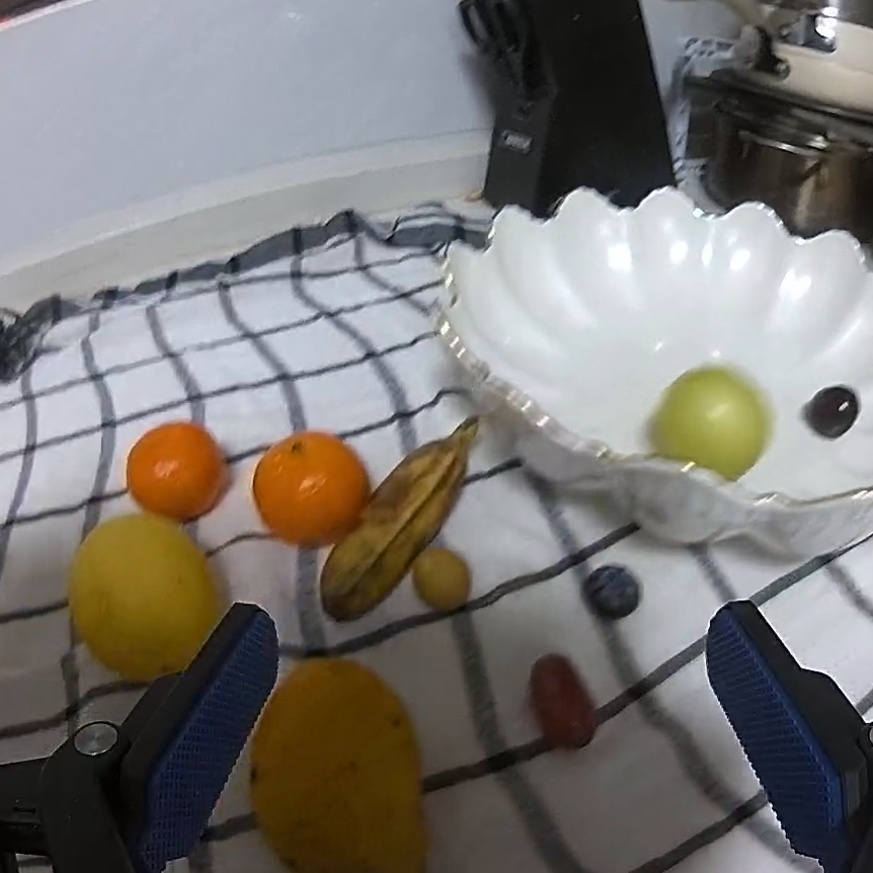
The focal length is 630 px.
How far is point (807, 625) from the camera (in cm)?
21.2
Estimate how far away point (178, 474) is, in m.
0.239
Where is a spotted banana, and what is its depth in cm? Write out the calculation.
Pixel: (404, 518)
Edges: (372, 494), (431, 541)
Size in pixels = √((431 - 372)² + (541 - 494)²) = 75 px
Actual size ≈ 2.8 cm
Distance = focal length × actual size / size in pixels = 630 × 2.8 / 75 = 23.5 cm
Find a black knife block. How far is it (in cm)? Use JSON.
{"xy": [574, 85], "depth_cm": 43.6}
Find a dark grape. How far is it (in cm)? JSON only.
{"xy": [832, 411], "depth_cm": 27.7}
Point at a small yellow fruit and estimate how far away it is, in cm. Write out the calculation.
Pixel: (443, 576)
Edges: (412, 568), (470, 588)
Size in pixels = √((470 - 412)² + (588 - 568)²) = 61 px
Actual size ≈ 2.2 cm
Distance = focal length × actual size / size in pixels = 630 × 2.2 / 61 = 22.7 cm
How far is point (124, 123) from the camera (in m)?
0.395
